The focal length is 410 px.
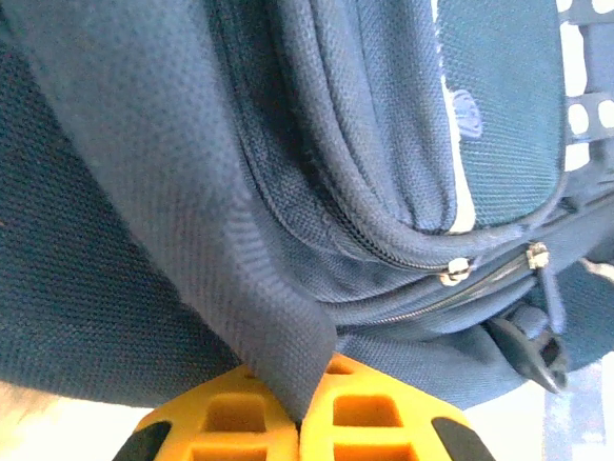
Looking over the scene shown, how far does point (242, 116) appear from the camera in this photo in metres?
0.07

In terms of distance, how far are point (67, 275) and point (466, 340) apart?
0.404 feet

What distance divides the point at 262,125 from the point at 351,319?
0.06 metres

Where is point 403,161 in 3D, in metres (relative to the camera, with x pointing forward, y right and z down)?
(0.088, 0.021, -0.015)

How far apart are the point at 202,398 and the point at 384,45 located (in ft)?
0.25

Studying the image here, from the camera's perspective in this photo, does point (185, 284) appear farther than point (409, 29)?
No

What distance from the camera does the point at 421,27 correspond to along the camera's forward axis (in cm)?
8.1

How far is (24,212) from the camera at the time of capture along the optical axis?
69mm

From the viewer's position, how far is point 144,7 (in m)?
0.05

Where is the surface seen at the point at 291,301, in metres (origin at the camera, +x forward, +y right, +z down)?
(0.063, -0.002, 0.011)

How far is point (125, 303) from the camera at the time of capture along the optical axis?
0.08 m

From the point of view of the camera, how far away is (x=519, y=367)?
0.16 meters

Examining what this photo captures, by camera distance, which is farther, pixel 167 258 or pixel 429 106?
pixel 429 106

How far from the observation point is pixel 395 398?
0.231ft

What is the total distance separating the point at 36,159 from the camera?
0.223 ft

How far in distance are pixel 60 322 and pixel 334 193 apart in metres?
0.06

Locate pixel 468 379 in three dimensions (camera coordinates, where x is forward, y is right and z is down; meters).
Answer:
(0.137, 0.053, 0.049)

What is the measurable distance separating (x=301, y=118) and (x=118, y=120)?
0.104 ft

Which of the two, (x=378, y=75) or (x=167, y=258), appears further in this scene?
(x=378, y=75)

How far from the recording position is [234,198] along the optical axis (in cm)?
5.4
